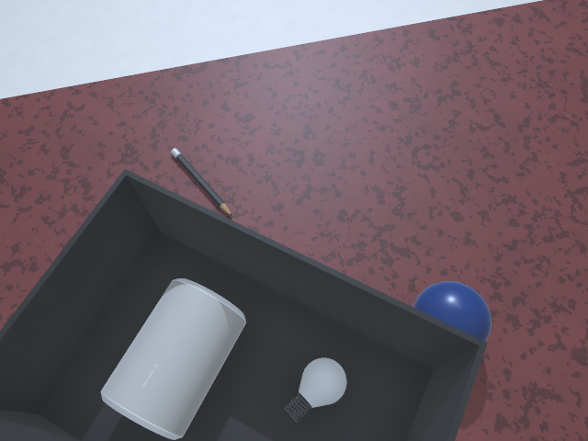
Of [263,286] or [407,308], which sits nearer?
[407,308]

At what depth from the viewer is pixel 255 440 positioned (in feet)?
1.336

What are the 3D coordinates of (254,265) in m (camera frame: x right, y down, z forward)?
(-0.034, 0.040, 0.424)

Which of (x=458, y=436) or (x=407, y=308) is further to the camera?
(x=458, y=436)

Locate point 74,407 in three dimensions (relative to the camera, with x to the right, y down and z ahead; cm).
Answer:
(-19.1, 16.3, 41.7)

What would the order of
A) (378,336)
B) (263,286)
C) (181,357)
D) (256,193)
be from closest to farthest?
(181,357), (378,336), (263,286), (256,193)

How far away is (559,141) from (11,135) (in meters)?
0.616

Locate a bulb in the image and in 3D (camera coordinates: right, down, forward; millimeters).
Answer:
(318, 387), at (20, 136, 391)

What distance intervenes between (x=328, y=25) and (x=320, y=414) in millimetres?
1670

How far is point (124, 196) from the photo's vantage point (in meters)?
0.392

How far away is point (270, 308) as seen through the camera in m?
0.455

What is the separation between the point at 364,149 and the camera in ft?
1.752

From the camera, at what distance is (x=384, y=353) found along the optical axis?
43.8 centimetres

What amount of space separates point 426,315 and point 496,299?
16.5 centimetres

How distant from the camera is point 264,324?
1.471ft

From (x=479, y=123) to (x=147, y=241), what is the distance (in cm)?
38.7

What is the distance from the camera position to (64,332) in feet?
1.303

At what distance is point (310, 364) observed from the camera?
1.335ft
